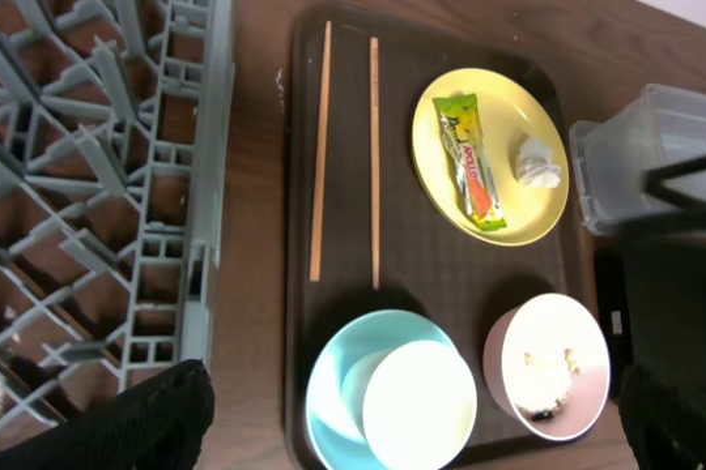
Between the blue bowl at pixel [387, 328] and the thin wooden chopstick at pixel [326, 54], my fingertips are closest to the blue bowl.
Measured at the fingertips, my distance to the plate at pixel [515, 119] is 414 millimeters.
